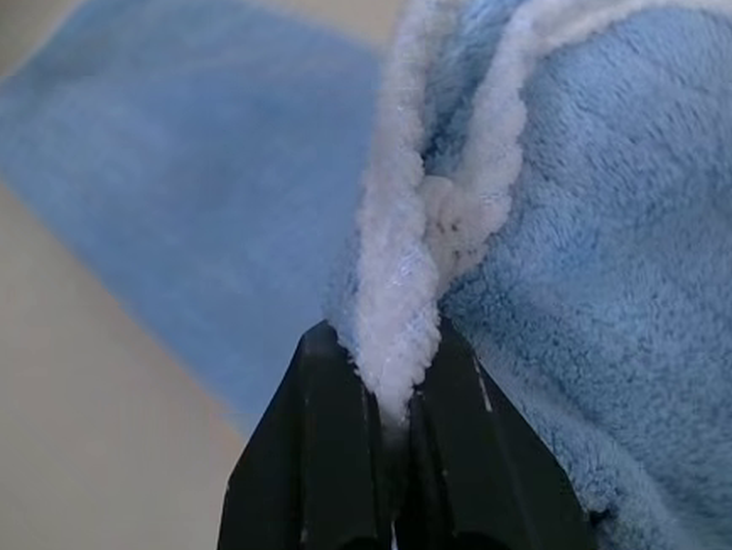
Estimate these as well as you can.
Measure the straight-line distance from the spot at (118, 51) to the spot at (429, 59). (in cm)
19.3
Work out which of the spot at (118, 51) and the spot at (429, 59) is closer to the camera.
spot at (429, 59)
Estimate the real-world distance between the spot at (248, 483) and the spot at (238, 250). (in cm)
12.8
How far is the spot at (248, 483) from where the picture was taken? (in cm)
6.5
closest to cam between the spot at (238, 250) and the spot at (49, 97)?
spot at (238, 250)
